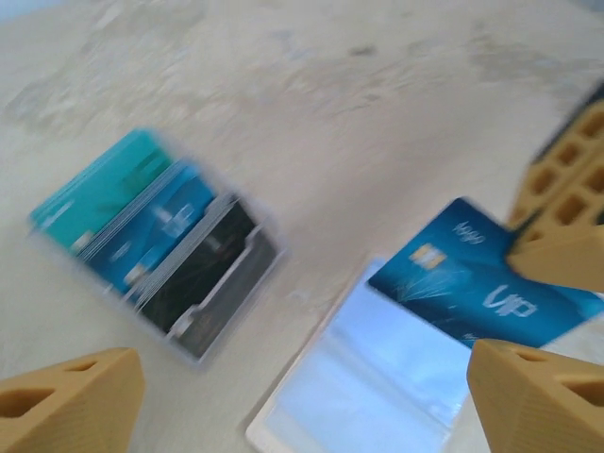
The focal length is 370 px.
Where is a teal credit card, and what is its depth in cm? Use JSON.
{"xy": [82, 207], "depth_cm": 21.7}
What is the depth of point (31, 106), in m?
0.341
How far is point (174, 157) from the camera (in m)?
0.254
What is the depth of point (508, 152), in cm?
34.8
